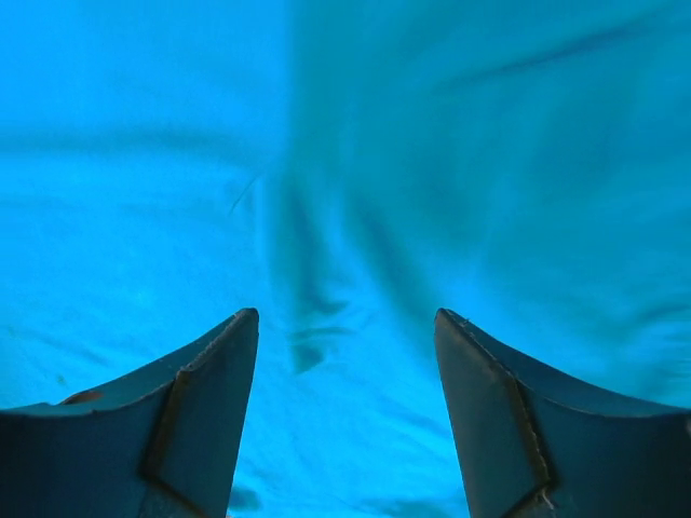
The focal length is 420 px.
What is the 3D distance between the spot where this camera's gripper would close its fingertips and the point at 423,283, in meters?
0.05

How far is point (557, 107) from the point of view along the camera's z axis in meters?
0.14

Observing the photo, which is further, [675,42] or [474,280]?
[474,280]

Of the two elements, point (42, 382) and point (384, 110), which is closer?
point (384, 110)

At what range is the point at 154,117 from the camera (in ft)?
0.64

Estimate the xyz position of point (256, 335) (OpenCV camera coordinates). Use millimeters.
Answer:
(-33, 25, 151)

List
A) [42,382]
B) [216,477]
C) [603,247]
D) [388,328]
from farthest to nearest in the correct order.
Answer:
[42,382]
[388,328]
[603,247]
[216,477]

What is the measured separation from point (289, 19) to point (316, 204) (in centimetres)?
7.3

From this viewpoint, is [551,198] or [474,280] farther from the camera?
[474,280]

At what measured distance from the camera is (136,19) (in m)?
0.18

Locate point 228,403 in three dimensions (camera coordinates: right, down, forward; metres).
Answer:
(-0.033, 0.038, 0.114)

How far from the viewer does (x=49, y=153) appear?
0.737ft

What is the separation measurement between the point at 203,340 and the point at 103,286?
179 millimetres

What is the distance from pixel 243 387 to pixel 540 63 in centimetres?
14.4

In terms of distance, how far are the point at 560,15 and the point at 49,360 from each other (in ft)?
1.18

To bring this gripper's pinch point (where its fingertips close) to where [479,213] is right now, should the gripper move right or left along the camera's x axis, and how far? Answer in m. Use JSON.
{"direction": "right", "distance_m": 0.053}

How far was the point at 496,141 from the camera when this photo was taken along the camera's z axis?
0.505ft

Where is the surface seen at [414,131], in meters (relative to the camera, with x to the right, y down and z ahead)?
(0.025, -0.051, 0.163)

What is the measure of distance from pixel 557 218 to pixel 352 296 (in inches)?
3.64

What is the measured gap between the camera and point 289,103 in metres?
0.17

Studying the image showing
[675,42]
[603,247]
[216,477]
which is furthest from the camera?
[603,247]

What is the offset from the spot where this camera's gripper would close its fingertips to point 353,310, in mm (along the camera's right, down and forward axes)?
(4, 3, 53)

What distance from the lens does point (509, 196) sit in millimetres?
160

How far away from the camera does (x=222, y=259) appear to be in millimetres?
217

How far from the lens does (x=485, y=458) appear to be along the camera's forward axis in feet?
0.32

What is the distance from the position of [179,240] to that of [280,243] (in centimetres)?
6.0

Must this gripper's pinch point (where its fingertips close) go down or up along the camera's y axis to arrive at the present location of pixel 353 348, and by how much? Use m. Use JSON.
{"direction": "down", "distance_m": 0.023}
